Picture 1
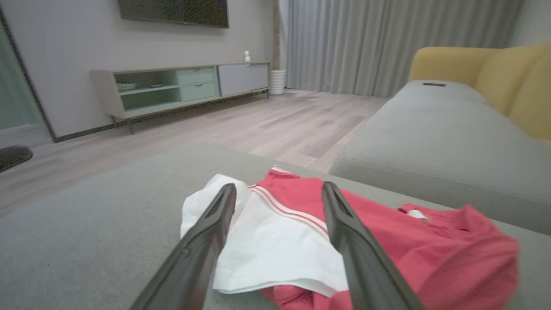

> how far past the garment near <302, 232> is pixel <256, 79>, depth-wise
2.54m.
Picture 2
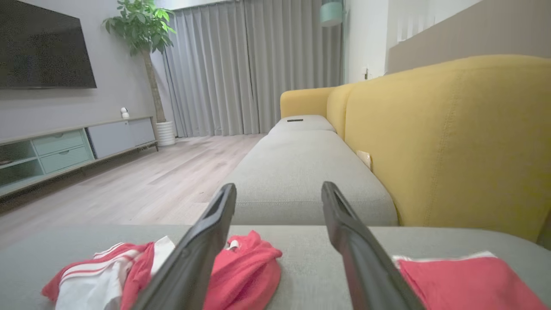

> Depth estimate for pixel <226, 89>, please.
3.60m.
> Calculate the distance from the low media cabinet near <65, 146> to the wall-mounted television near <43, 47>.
0.96m.
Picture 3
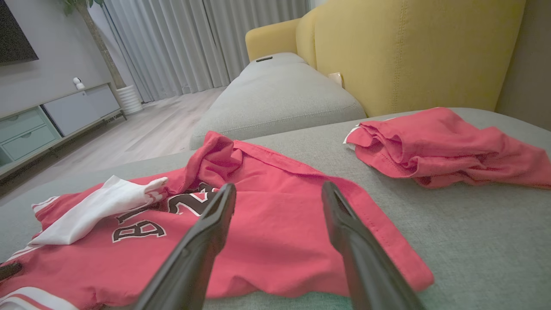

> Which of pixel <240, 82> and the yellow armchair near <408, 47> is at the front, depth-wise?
The yellow armchair near <408, 47>.
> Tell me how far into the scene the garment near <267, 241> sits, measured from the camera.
0.17m.
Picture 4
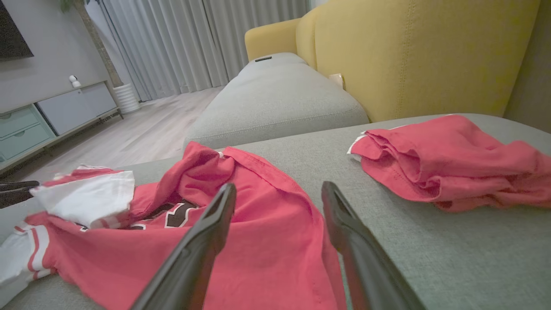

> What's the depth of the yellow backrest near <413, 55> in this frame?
0.45m.
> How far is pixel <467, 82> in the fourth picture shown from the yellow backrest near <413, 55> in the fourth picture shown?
0.14m.
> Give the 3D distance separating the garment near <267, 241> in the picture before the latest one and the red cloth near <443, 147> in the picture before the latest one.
0.18m.
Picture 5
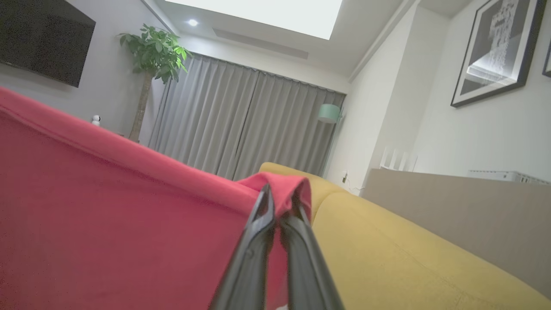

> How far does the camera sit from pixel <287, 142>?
3.54m.
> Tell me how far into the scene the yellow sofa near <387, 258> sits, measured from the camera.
0.51m.
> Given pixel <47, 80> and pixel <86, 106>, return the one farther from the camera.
Pixel <86, 106>.
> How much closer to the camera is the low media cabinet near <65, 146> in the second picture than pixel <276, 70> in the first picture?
1.40m.
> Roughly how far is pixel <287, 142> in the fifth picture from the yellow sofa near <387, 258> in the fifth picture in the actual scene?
3.11m.
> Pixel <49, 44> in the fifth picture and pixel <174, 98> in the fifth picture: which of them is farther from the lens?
Pixel <174, 98> in the fifth picture.
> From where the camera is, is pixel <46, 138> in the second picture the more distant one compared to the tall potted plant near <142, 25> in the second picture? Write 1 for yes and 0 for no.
0
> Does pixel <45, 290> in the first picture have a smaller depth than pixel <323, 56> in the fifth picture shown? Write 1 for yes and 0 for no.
1
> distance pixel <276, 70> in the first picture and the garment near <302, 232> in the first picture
3.34m.
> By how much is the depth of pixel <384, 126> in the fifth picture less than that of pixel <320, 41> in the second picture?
1.63m.
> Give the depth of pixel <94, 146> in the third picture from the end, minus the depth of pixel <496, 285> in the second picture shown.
1.79m.
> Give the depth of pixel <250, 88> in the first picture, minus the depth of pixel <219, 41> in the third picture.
-0.50m.
